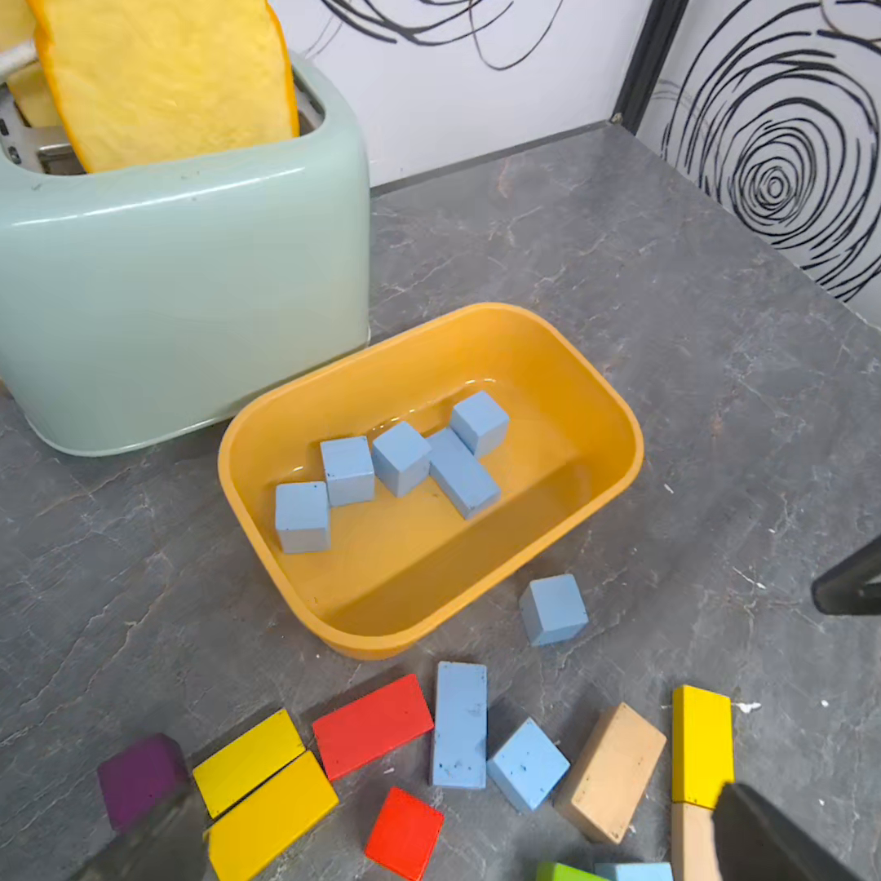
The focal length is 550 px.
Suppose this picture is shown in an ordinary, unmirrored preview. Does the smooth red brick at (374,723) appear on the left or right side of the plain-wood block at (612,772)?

left

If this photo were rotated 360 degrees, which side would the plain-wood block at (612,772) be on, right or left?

right

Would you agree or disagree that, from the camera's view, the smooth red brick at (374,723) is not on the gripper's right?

agree

